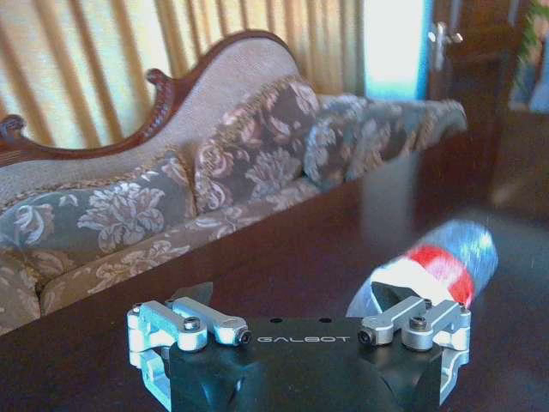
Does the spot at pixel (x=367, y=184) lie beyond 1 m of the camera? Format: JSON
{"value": false}
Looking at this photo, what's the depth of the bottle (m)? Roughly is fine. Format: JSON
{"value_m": 0.27}
